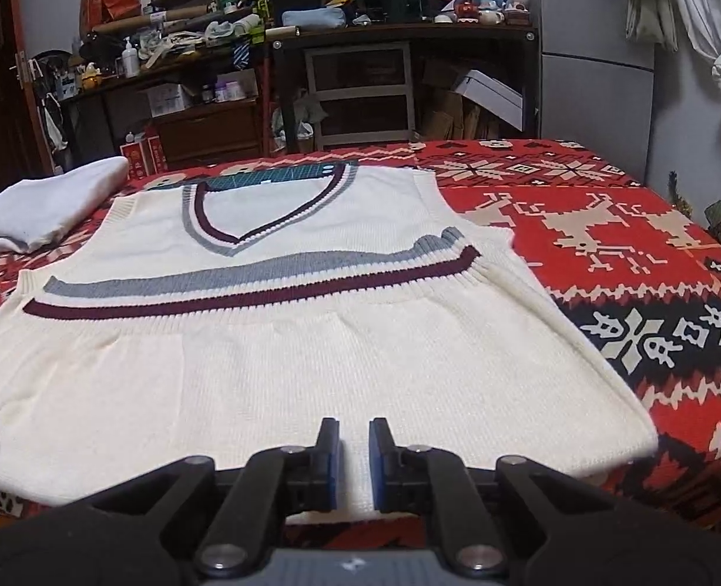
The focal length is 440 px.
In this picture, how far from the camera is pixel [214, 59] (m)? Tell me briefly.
Roughly 1.62 m from the viewpoint.

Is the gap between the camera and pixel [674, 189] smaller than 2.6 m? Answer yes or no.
yes

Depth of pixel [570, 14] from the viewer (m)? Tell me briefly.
It's 1.24 m away.

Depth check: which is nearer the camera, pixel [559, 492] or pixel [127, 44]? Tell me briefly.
Pixel [559, 492] sits closer.

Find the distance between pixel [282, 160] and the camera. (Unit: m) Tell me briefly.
About 0.63 m from the camera.

